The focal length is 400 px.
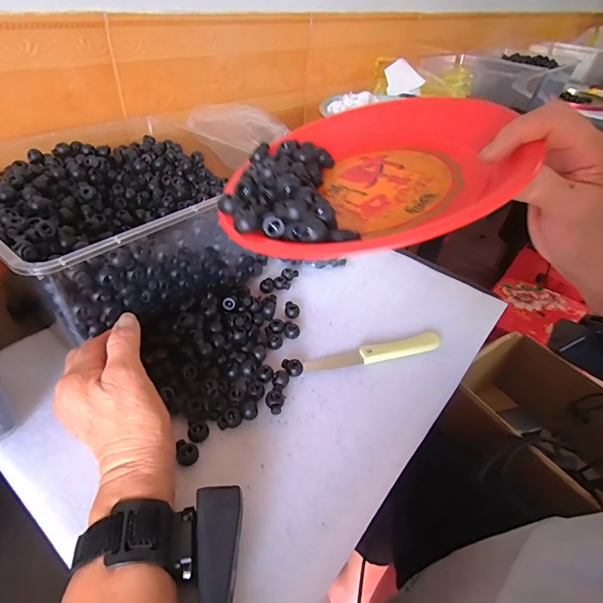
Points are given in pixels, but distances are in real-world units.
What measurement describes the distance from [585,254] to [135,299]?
0.381 metres

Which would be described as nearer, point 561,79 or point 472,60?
point 472,60

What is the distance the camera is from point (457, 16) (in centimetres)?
129.0

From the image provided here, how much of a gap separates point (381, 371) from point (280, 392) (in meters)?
0.112

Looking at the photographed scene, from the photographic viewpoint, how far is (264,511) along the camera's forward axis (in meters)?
0.308

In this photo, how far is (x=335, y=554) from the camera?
0.292 m

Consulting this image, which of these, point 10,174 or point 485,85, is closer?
point 10,174

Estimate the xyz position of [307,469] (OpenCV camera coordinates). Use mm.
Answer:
(5, 143, 337)

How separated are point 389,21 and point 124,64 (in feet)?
2.351

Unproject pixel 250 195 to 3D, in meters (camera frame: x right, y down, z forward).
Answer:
(-0.039, -0.080, 0.302)

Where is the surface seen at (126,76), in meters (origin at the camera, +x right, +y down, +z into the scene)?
(-0.286, -0.368, 0.650)

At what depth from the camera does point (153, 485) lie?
0.259m

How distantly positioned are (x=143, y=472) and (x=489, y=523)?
46.2 cm

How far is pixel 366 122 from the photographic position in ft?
1.276

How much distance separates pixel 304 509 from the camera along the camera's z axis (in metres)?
0.311

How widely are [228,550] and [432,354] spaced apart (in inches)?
11.37

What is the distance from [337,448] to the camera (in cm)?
35.4

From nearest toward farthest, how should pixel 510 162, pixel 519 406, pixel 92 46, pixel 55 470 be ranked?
pixel 510 162 < pixel 55 470 < pixel 92 46 < pixel 519 406

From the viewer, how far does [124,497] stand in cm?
24.7

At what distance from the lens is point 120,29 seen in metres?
0.597

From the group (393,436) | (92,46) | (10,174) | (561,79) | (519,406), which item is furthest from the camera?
(561,79)

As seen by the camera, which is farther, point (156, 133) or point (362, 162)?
point (156, 133)

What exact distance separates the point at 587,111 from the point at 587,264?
172.7 centimetres
